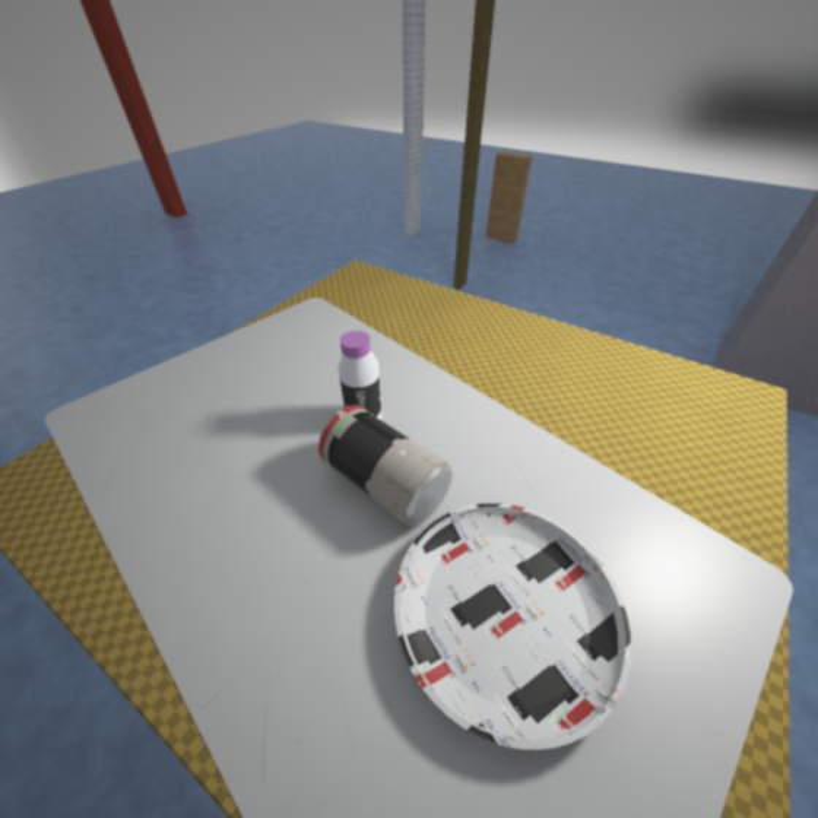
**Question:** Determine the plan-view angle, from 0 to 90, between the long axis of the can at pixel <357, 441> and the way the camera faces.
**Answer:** around 49°

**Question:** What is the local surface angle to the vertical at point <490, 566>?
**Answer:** around 90°

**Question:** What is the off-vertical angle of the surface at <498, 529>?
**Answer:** around 68°

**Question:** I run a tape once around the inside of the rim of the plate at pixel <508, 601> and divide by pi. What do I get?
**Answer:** around 7 in

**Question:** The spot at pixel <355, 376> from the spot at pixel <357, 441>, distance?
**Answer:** around 3 in

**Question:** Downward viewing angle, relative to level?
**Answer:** around 44°

